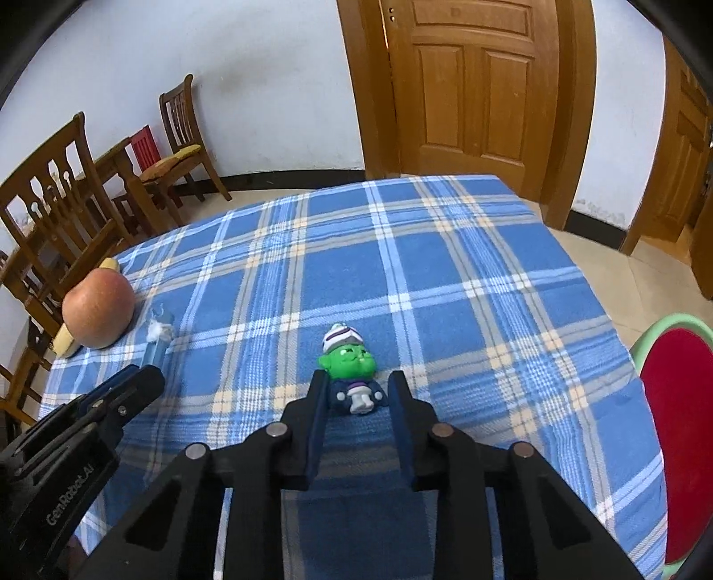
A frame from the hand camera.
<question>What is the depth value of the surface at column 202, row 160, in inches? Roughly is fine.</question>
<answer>It's 49 inches away.</answer>
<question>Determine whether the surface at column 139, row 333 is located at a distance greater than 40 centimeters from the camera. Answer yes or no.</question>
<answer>no</answer>
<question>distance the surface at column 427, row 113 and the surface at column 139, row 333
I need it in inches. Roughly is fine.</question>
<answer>Around 55 inches.</answer>
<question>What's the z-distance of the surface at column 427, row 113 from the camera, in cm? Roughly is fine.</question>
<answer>The camera is 104 centimeters from the surface at column 427, row 113.</answer>
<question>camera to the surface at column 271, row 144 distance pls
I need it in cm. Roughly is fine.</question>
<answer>Close to 124 centimeters.</answer>
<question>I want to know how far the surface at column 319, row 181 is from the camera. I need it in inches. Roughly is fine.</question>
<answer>About 53 inches from the camera.</answer>
